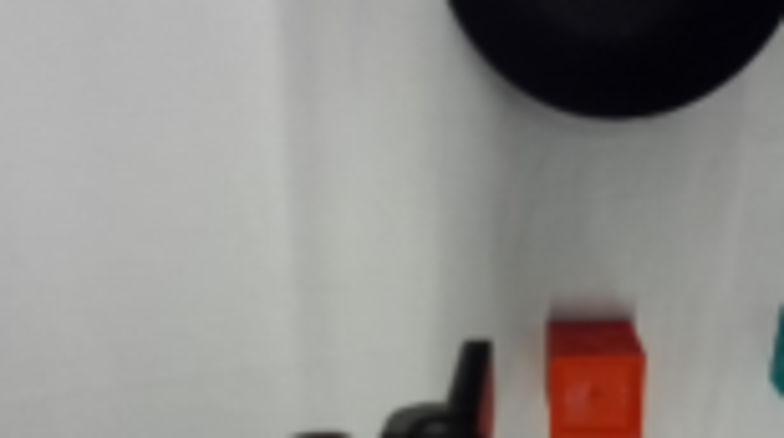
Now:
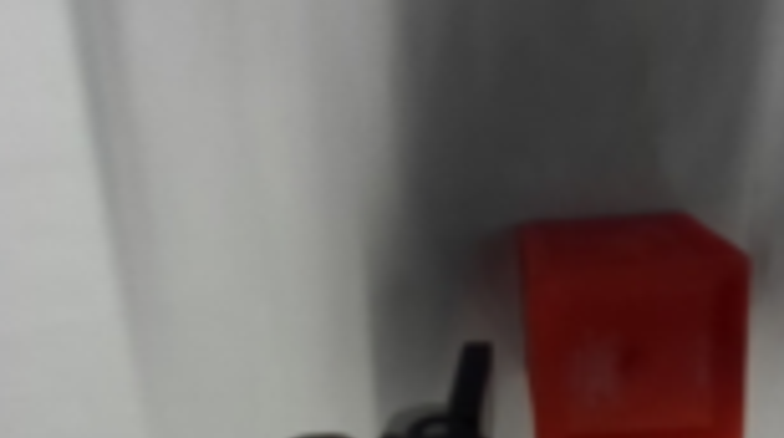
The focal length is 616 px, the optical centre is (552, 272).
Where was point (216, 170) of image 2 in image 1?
[409, 291]
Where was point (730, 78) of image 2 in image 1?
[652, 260]
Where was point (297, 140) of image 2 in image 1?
[447, 279]
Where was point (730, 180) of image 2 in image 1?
[652, 306]
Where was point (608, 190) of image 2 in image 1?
[591, 308]
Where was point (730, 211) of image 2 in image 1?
[652, 320]
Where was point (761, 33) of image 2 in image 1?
[667, 240]
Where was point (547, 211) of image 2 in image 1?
[561, 316]
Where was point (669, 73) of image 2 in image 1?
[623, 256]
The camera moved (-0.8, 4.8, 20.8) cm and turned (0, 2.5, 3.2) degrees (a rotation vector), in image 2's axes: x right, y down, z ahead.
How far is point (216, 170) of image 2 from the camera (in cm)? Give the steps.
Same point in image 1: (409, 291)
Lens distortion: small
Corrected for the turn = (409, 291) rotated by (0, -2.5, -3.2) degrees = (382, 300)
Disparity in x = 382 - 216 = 166 px
Pixels from centre = 382 - 552 = -170 px
Depth = (focal length · move right - pixels from centre · move ahead) / disparity = (616 · (-0.8) - (-170) · 20.8) / 166 = (-492.8 - (-3536)) / 166 = 3043.2 / 166 = 18.3 cm
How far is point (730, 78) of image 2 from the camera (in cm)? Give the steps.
Same point in image 1: (652, 260)
Lens distortion: small
Corrected for the turn = (652, 260) rotated by (0, -2.5, -3.2) degrees = (624, 255)
Disparity in y = 255 - 78 = 177 px
Pixels from centre = 255 - 272 = -17 px
Depth = (focal length · move down - pixels from centre · move ahead) / disparity = (616 · 4.8 - (-17) · 20.8) / 177 = (2956.8 - (-353.6)) / 177 = 3310.4 / 177 = 18.7 cm
